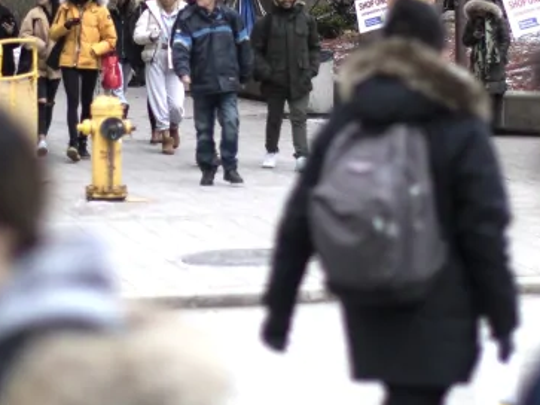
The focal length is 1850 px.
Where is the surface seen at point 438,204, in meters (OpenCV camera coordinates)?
(0.46, 0.01, 5.06)

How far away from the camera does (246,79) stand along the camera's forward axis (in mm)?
16329

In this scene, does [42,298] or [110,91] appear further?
[110,91]

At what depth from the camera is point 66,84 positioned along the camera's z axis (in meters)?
18.1

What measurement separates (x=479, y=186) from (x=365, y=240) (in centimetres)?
38

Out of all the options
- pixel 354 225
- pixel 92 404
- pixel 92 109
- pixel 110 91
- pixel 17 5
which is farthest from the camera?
pixel 17 5

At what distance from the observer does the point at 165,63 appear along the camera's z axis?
18.5m

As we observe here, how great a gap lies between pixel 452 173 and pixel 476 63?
14.7m

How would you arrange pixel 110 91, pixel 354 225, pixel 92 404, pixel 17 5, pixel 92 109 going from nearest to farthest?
pixel 92 404 → pixel 354 225 → pixel 92 109 → pixel 110 91 → pixel 17 5

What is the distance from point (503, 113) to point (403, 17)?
15326mm

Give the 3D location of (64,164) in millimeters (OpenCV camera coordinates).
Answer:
(-2016, -373, 18156)

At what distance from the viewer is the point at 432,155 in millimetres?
5040

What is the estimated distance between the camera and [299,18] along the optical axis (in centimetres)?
1654

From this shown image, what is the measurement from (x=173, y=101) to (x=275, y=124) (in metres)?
2.07

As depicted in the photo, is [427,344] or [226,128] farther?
[226,128]

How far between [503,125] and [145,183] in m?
5.63

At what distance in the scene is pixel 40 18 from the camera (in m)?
18.7

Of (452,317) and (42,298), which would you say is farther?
(452,317)

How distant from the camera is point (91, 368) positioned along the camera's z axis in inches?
94.2

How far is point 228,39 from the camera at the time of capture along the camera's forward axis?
52.4ft

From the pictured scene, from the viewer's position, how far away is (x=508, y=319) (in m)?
5.19

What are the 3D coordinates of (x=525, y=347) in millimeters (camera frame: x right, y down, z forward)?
(1284, 728, 9242)

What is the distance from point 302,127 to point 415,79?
473 inches
